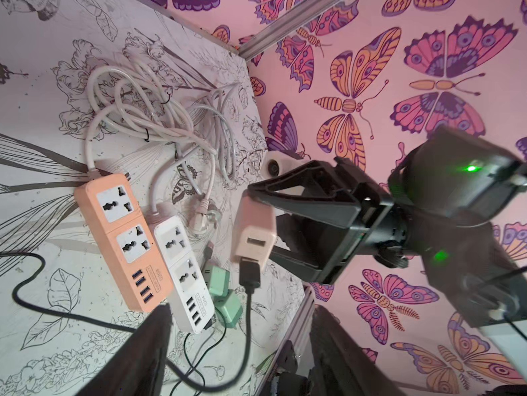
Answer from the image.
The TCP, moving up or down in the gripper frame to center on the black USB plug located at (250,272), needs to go 3 cm down.
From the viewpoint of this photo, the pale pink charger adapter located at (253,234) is 15 cm away.
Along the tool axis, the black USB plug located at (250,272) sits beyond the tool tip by 5 cm.
